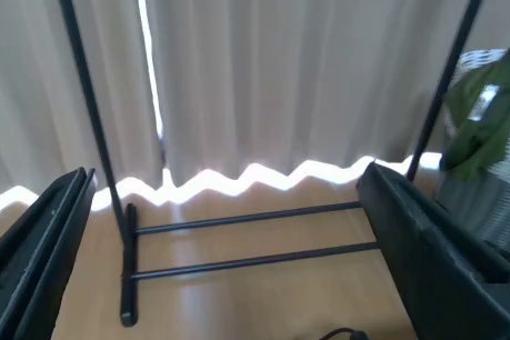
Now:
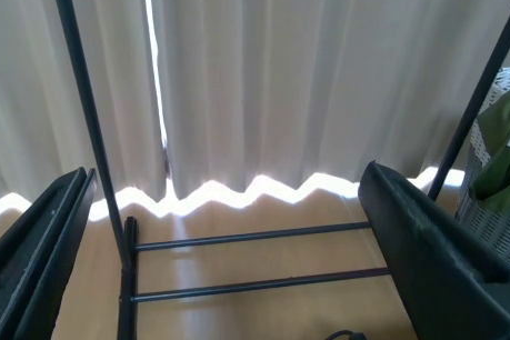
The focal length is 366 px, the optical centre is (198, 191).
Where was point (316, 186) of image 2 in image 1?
[306, 173]
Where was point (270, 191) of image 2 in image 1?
[263, 179]
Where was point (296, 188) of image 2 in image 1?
[287, 174]
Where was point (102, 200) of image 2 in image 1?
[105, 189]
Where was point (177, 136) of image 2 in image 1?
[172, 128]
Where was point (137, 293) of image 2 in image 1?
[137, 272]
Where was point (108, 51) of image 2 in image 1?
[106, 47]
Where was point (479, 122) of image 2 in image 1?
[446, 102]
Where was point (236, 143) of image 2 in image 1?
[228, 132]
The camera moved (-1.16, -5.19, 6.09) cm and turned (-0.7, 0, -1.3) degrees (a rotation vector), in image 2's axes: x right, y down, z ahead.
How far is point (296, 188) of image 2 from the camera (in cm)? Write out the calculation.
In image 1: (287, 174)
Lens distortion: small
With the camera's turn undone = (287, 174) rotated by (0.7, 0, 1.3) degrees = (287, 172)
Shift in y = 172 − 188 = -16 px
Pixels from centre = 172 − 191 = -19 px
Depth = (focal length × move down − pixels from centre × move ahead) / shift = (366 × (-5.19) − (-19) × 6.09) / (-16) = (-1899.54 − (-115.71)) / (-16) = -1783.83 / (-16) = 111.5 cm
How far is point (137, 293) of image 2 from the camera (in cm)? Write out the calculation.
In image 1: (137, 272)
Lens distortion: small
With the camera's turn undone = (137, 272) rotated by (0.7, 0, 1.3) degrees = (135, 266)
Shift in y = 266 − 293 = -27 px
Pixels from centre = 266 − 191 = 75 px
Depth = (focal length × move down − pixels from centre × move ahead) / shift = (366 × (-5.19) − 75 × 6.09) / (-27) = (-1899.54 − 456.75) / (-27) = -2356.29 / (-27) = 87.3 cm
